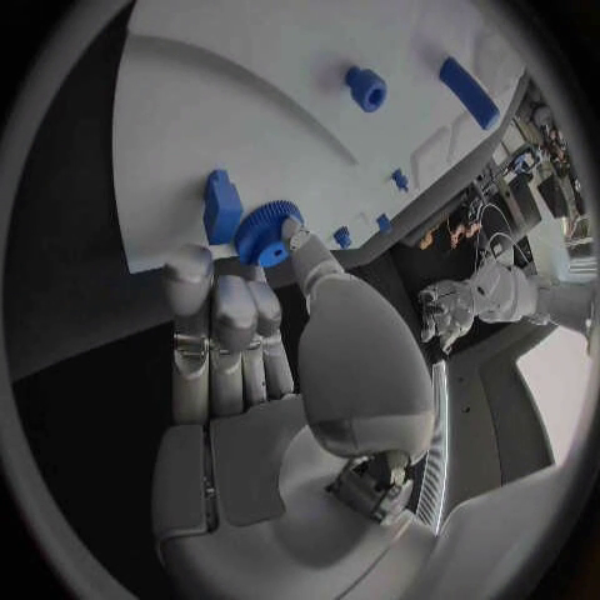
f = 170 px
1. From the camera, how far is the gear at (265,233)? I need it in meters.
Close to 0.126 meters.
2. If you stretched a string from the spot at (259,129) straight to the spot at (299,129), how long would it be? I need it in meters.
0.022 meters
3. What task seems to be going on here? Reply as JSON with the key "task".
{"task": "picking up or handling blue parts from a pale surface"}
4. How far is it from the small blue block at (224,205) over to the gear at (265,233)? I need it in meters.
Best guess: 0.062 meters.
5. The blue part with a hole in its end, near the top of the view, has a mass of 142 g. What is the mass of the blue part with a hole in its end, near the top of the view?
Its mass is 142 g.
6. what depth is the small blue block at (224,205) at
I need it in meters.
Close to 0.065 meters.
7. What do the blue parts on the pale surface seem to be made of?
They seem to be made of plastic.
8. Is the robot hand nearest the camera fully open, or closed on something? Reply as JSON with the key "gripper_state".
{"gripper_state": "closed on something"}
